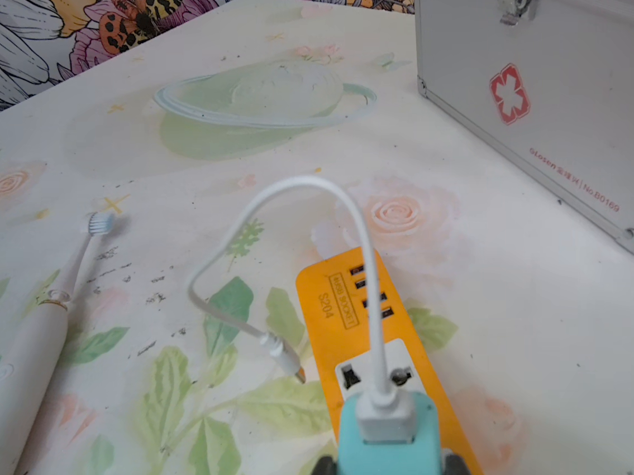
Need depth of the teal USB adapter located at 388,464 from the camera.
7.6 cm
What's the distance to the surface at 162,22 from the camera position?
69.8 cm
From where the camera is, is the surface at 3,281 the more distant one compared to the surface at 99,396?
Yes
I need to know which of the surface at 281,111 and the surface at 418,111 is farther from the camera.
The surface at 281,111
Between the surface at 604,349 and the surface at 457,430, which is nearer the lens?
The surface at 457,430
Please give distance of the surface at 162,22 from the teal USB adapter located at 388,464.
77.0 cm
